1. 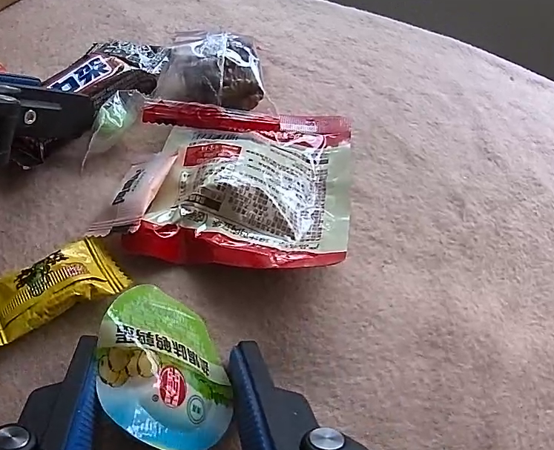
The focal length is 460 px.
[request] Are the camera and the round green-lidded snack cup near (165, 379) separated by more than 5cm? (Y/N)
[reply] Y
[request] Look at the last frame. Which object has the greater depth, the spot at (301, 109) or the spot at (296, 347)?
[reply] spot at (301, 109)
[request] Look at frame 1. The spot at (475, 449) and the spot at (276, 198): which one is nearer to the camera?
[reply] spot at (475, 449)
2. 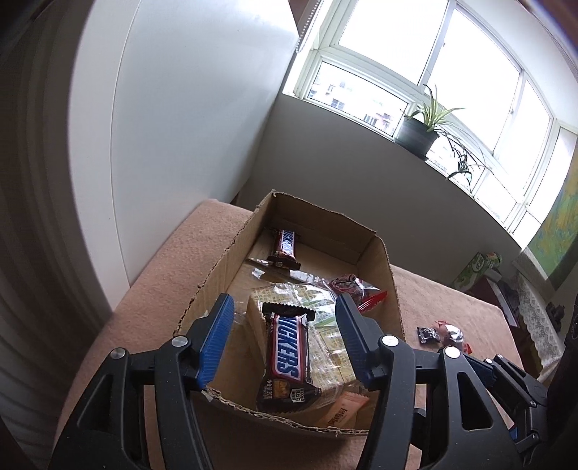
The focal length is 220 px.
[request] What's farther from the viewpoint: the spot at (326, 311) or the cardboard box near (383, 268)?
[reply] cardboard box near (383, 268)
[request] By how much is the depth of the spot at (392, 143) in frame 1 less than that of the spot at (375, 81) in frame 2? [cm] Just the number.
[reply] 85.6
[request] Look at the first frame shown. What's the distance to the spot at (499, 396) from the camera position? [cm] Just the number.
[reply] 13.0
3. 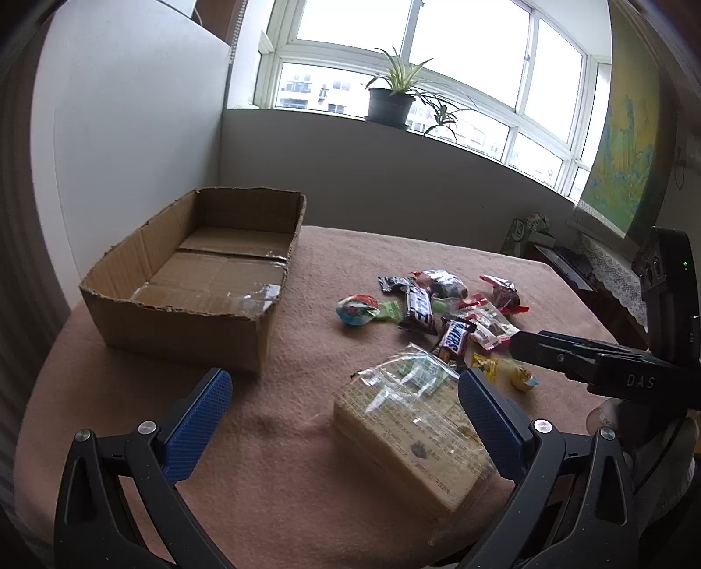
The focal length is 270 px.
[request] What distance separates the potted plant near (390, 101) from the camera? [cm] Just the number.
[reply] 64.7
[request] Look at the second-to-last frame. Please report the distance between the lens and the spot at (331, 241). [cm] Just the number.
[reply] 31.2
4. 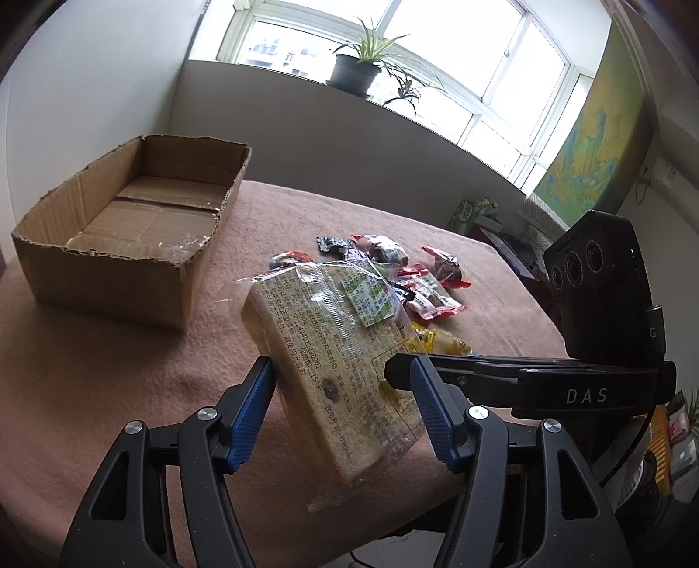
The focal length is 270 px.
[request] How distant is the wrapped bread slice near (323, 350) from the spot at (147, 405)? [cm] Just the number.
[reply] 11.1
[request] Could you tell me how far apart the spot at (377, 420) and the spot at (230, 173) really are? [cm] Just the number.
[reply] 33.3
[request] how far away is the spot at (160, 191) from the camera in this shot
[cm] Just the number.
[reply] 25.3
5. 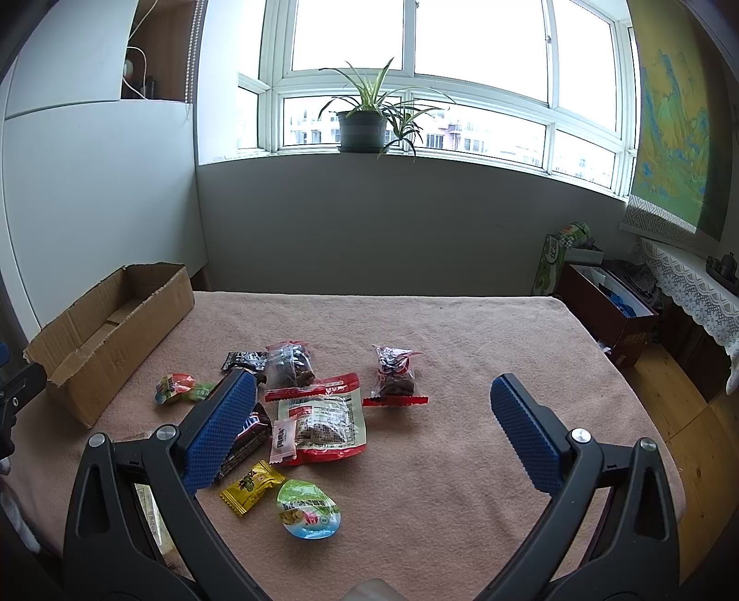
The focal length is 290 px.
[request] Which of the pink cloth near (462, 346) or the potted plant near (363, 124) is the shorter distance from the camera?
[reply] pink cloth
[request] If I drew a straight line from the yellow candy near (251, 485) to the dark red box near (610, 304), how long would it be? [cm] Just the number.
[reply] 77.2
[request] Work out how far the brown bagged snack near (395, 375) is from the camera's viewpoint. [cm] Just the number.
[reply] 23.4
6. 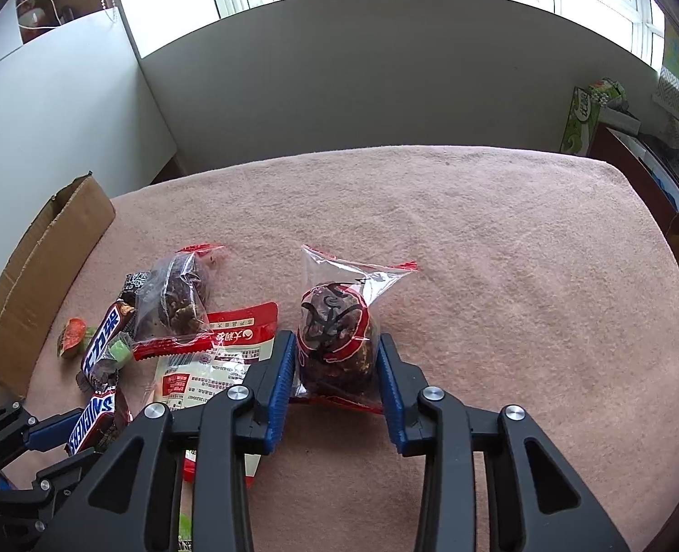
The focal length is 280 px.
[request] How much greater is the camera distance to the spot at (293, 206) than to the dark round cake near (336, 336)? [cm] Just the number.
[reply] 9.4
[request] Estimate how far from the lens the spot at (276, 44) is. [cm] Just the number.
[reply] 43.9
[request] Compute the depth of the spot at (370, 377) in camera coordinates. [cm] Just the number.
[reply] 10.2
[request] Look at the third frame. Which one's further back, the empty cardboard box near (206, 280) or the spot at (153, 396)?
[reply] empty cardboard box near (206, 280)
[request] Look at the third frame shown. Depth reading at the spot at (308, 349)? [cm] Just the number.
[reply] 21.2
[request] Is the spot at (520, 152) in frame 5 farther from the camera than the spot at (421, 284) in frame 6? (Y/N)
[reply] Y
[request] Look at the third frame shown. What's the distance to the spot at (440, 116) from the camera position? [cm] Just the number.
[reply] 55.3
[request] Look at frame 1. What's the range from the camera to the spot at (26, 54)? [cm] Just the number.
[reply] 22.1
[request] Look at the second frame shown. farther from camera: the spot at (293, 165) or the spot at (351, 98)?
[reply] spot at (351, 98)
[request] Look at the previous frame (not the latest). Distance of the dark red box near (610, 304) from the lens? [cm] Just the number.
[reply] 51.5
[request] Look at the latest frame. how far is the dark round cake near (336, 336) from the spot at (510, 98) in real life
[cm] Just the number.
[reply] 71.7
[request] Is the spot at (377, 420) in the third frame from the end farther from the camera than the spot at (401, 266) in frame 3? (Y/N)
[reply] N
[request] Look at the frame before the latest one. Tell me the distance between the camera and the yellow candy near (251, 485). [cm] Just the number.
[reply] 15.2
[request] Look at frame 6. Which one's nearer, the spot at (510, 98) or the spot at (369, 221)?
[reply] spot at (369, 221)
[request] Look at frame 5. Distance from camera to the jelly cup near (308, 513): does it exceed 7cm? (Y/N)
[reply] Y
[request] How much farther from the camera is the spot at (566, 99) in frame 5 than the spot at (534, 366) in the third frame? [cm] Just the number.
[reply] 88.7
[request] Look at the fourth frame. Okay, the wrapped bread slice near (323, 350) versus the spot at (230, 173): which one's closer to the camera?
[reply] wrapped bread slice near (323, 350)
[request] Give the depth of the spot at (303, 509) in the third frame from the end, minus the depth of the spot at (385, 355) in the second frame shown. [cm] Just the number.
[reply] 3.8
